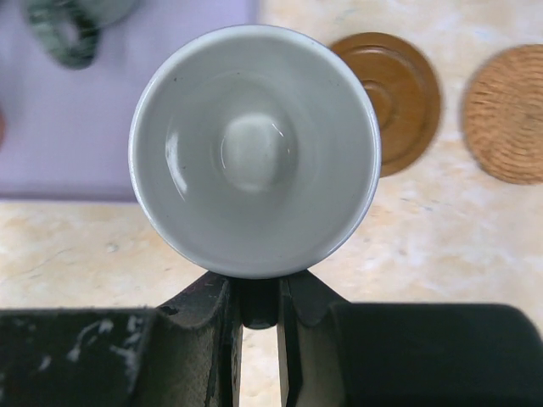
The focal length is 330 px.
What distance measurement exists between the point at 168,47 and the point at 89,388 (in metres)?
0.276

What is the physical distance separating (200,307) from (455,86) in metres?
0.269

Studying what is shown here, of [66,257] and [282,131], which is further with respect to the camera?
[66,257]

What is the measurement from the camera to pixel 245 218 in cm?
11.6

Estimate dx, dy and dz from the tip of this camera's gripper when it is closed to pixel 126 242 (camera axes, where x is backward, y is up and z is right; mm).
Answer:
(-118, -9, -113)

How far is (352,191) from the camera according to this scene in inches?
3.92

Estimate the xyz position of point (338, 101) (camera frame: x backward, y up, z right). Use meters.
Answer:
(-0.100, 0.032, 0.020)

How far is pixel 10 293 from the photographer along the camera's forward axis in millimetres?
270

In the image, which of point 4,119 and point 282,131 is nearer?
point 282,131

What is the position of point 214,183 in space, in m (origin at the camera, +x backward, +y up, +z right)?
(-0.120, 0.008, -0.021)

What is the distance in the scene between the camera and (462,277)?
26.6 centimetres

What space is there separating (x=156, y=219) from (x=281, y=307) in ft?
0.142

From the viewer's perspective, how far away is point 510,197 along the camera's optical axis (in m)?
0.262

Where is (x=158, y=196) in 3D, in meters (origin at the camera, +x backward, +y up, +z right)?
(-0.099, 0.003, -0.034)

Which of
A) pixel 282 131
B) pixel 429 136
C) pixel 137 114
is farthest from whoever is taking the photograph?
pixel 429 136

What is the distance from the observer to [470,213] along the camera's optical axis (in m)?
0.263

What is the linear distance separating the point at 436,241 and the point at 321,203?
197 millimetres

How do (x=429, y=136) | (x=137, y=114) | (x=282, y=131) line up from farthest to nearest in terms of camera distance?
(x=429, y=136), (x=282, y=131), (x=137, y=114)

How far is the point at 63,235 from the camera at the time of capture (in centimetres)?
26.7

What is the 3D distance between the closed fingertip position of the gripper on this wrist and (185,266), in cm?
13.8

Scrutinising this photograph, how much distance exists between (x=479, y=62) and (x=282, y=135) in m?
0.226

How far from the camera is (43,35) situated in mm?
186

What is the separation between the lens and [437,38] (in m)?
0.258

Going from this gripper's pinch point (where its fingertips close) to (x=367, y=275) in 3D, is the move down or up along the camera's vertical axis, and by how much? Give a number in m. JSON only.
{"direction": "down", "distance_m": 0.035}

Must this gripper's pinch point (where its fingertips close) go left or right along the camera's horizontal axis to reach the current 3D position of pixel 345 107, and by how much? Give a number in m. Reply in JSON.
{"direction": "right", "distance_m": 0.026}

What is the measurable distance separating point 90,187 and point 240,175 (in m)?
0.190

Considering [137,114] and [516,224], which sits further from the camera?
[516,224]
